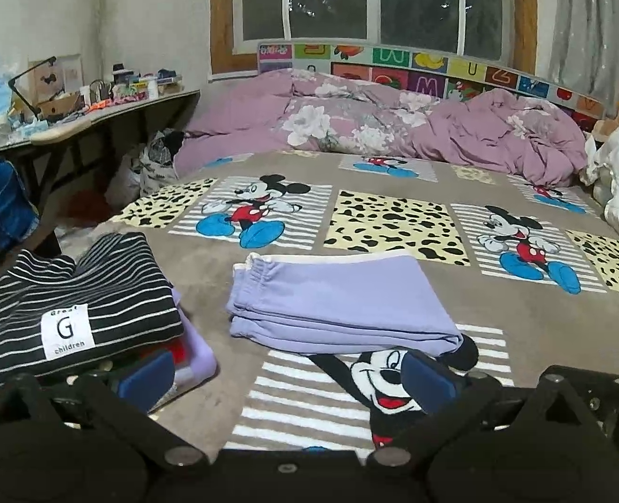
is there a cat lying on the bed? no, there isn't
Which is at a greater distance from the camera, point 202,236 or the crumpled pink floral quilt at pixel 382,122? The crumpled pink floral quilt at pixel 382,122
Quick one: depth of the cartoon-mouse bedspread at pixel 382,193, in cm? A rough figure will do. Roughly 85 cm
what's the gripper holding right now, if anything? it doesn't seem to be holding anything; the jaws look open and empty.
In the actual world, point 202,236 is how far from the crumpled pink floral quilt at pixel 382,122, in cm? A rough figure will do. Roughly 85 cm
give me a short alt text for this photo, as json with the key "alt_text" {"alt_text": "folded clothes on a bed with a cartoon-mouse bedspread, seen from above a pair of black gripper jaws"}
